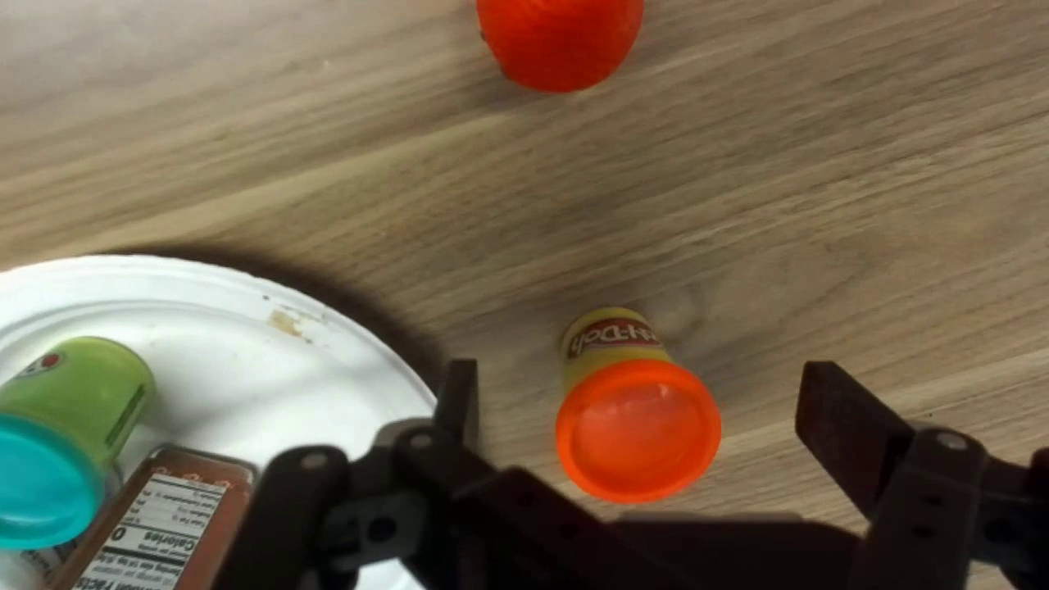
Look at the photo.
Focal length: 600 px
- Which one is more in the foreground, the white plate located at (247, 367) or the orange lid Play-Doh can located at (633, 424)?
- the orange lid Play-Doh can
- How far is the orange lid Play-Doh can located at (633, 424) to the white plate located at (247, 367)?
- approx. 5.7 in
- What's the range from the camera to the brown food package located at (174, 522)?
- approx. 8.4 in
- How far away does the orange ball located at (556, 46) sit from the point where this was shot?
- approx. 5.9 in
